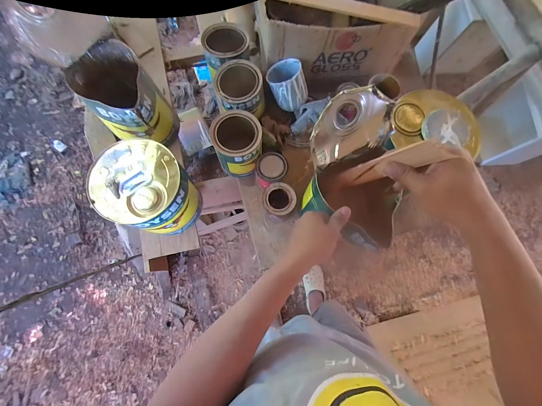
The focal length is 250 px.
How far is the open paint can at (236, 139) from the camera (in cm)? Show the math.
Opposite edges: (236, 110), (236, 177)
Real size ≈ 15.5 cm
Size in the image = 177 − 110 = 67 px
Distance = focal length × real size ÷ size in the image = 250 × 15.5 ÷ 67 = 57.8 cm
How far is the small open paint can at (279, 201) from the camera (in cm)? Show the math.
Opposite edges: (279, 182), (279, 216)
Real size ≈ 8.2 cm
Size in the image = 216 − 182 = 34 px
Distance = focal length × real size ÷ size in the image = 250 × 8.2 ÷ 34 = 60.3 cm
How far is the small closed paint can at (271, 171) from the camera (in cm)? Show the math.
Opposite edges: (265, 152), (265, 189)
Real size ≈ 8.7 cm
Size in the image = 189 − 152 = 37 px
Distance = focal length × real size ÷ size in the image = 250 × 8.7 ÷ 37 = 58.8 cm
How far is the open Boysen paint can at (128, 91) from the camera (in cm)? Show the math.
Opposite edges: (88, 50), (168, 145)
Real size ≈ 29.9 cm
Size in the image = √((168 − 88)² + (145 − 50)²) = 124 px
Distance = focal length × real size ÷ size in the image = 250 × 29.9 ÷ 124 = 60.3 cm
